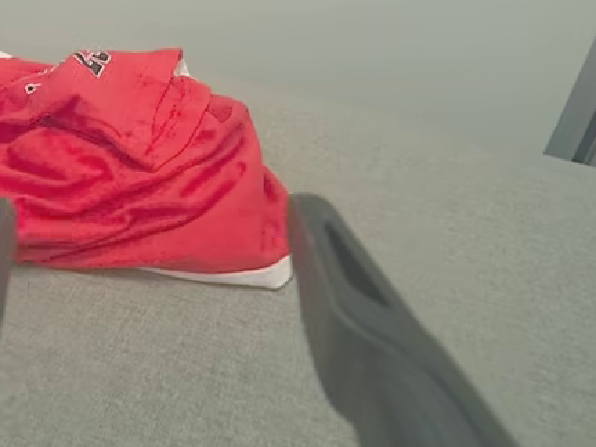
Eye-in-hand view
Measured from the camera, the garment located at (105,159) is 12.3 inches away.
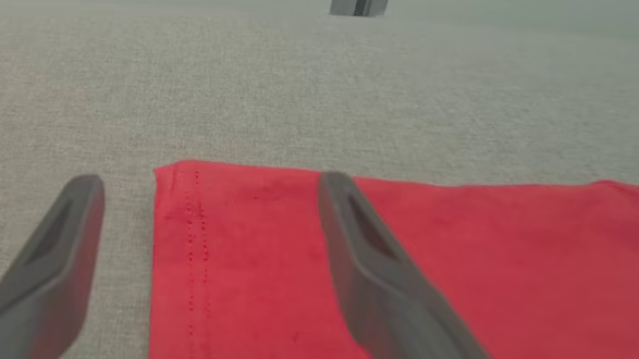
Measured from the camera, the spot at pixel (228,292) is 6.9 inches away.
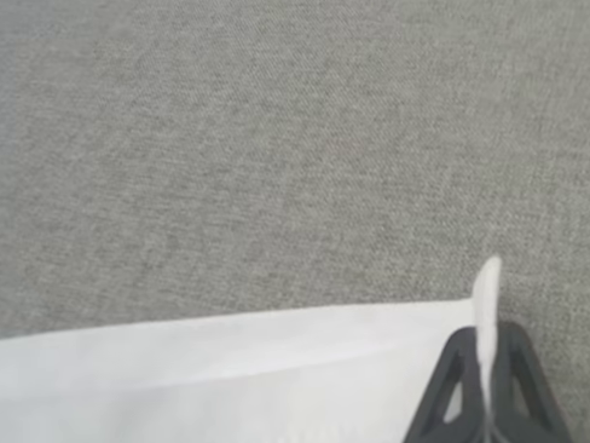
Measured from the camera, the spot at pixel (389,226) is 5.1 inches away.
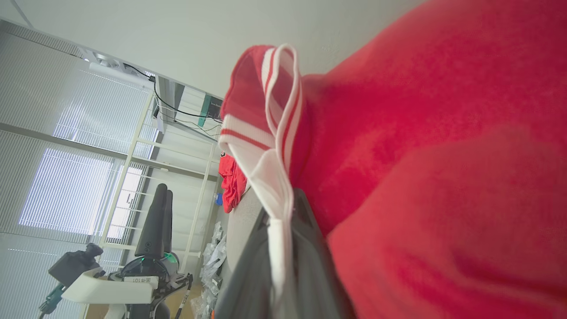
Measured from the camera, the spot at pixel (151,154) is 87.7 inches away.
